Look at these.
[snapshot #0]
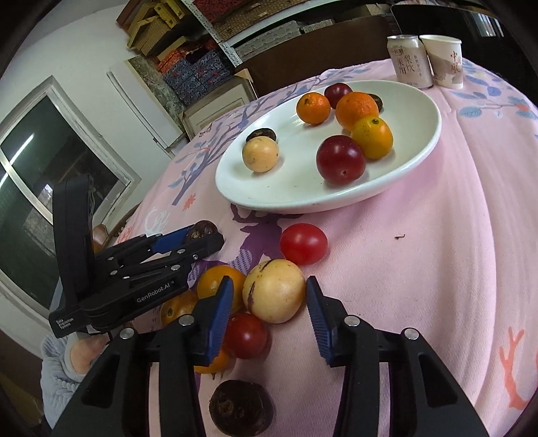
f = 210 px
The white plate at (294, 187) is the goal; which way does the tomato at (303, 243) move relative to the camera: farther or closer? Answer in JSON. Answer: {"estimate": "farther"}
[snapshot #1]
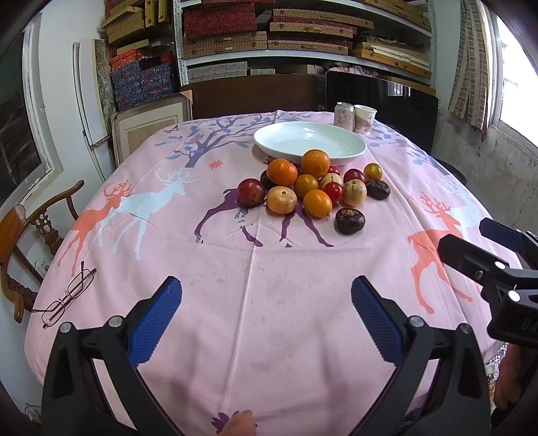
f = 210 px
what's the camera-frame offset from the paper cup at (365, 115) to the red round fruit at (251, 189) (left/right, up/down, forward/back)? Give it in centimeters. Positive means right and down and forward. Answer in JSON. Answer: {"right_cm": -31.8, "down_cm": 27.2, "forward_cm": -22.4}
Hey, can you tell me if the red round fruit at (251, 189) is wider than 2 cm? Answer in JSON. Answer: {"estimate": true}
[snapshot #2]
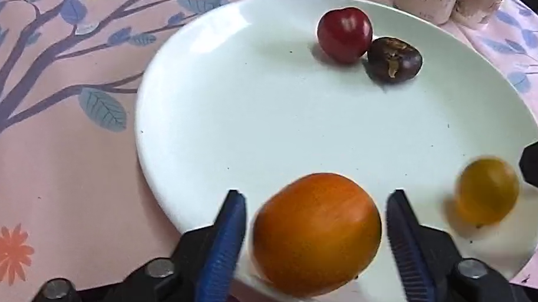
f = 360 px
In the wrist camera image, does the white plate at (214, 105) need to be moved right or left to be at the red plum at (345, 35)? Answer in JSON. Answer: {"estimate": "right"}
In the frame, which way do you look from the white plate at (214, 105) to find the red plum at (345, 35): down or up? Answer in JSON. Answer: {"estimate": "up"}
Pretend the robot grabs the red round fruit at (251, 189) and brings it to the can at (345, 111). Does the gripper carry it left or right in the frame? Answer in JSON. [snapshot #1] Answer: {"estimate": "right"}
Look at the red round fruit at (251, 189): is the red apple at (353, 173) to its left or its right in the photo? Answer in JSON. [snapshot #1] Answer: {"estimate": "right"}
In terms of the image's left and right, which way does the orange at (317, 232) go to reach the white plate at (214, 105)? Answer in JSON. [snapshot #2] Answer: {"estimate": "left"}
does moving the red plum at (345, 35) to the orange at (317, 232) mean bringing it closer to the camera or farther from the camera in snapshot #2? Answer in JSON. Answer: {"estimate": "closer"}
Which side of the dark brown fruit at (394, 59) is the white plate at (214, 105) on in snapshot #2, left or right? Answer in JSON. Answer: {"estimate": "left"}
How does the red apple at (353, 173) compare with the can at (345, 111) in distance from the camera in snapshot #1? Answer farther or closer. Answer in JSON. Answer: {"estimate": "closer"}
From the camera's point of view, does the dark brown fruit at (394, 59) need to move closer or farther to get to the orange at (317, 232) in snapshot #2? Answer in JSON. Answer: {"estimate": "closer"}
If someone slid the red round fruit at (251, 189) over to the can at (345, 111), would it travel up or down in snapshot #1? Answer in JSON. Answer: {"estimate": "up"}
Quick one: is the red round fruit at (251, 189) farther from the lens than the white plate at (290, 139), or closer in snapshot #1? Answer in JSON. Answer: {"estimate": "closer"}
